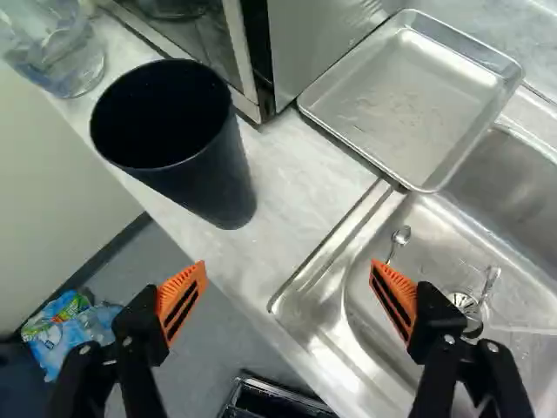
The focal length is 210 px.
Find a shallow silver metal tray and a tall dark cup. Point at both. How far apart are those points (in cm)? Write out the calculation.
Shallow silver metal tray: at (405, 104), depth: about 31.9 cm
Tall dark cup: at (212, 174), depth: about 14.1 cm
Difference across the image: about 27.8 cm
Depth difference = 31.9 - 14.1 = 17.8 cm
Total distance = sqrt(difference across the image^2 + depth difference^2) = sqrt(27.8^2 + 17.8^2) = 33.0 cm
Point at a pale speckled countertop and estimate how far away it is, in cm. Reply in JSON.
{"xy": [296, 166], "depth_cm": 29.9}
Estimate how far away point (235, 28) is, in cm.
17.8
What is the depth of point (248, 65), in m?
0.203
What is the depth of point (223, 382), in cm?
85.4
